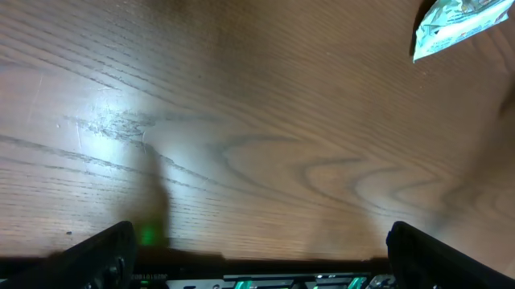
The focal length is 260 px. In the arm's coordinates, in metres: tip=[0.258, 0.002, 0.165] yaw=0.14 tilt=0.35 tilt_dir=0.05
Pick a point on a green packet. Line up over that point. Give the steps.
Green packet: at (456, 18)
Spot straight below the gripper: (192, 96)
Error right in the image ≈ 0.282 m
Error up in the image ≈ 0.067 m
Image right, in the arm's axes = (cos(yaw), sin(yaw)) = (cos(0.14), sin(0.14)) = (0.990, 0.140)
Image up, in the arm's axes = (-sin(yaw), cos(yaw)) = (-0.140, 0.990)
Move = error right × image right + error up × image up = 0.282 × (0.990, 0.140) + 0.067 × (-0.140, 0.990) = (0.270, 0.106) m
Goal = tip + move = (0.258, 0.002) + (0.270, 0.106) = (0.528, 0.108) m
Length of the move = √(0.270² + 0.106²) = 0.290 m
Lined up to begin with (within 0.02 m)? 0.290 ≥ 0.02, so no
